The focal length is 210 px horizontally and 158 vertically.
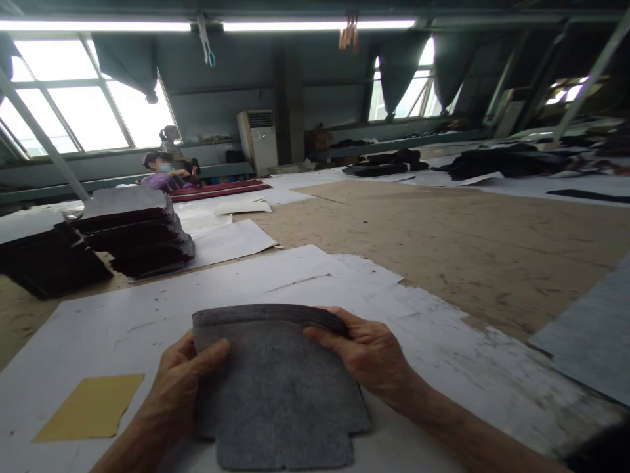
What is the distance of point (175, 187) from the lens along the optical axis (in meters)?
1.510

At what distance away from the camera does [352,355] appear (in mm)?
203

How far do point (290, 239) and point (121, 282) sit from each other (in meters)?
0.452

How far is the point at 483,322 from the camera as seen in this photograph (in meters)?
0.353

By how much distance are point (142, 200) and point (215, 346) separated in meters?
0.406

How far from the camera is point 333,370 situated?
22.9 centimetres

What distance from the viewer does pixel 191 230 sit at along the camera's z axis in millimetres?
673

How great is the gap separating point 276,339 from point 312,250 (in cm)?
33.2

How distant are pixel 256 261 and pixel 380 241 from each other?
0.310 metres

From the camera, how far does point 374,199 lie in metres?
0.930

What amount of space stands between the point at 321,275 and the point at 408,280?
14.5cm

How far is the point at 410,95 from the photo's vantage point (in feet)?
17.969

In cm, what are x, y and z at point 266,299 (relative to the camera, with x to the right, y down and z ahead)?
(-8.6, 15.0, 36.7)

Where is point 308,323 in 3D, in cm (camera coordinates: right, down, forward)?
(-0.8, 11.9, 22.4)

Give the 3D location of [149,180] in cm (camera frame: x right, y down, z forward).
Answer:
(-110.9, -52.4, 119.4)

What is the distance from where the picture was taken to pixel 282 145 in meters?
3.837

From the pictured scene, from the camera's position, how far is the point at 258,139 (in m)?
3.757
